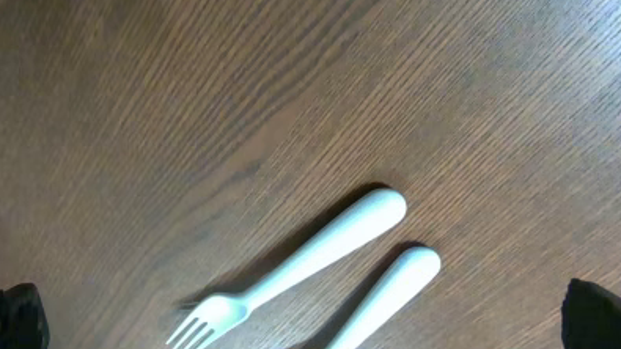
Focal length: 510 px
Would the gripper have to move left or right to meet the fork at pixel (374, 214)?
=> right
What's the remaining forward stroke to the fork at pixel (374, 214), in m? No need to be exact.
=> 0.13
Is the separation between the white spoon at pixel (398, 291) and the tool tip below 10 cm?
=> No.
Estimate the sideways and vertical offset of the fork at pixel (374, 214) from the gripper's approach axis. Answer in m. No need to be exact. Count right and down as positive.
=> (0.04, 0.07)
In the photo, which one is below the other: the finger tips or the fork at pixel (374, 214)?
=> The finger tips.
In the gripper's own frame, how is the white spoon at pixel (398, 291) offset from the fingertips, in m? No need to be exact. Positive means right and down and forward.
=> (0.06, 0.12, 0.14)
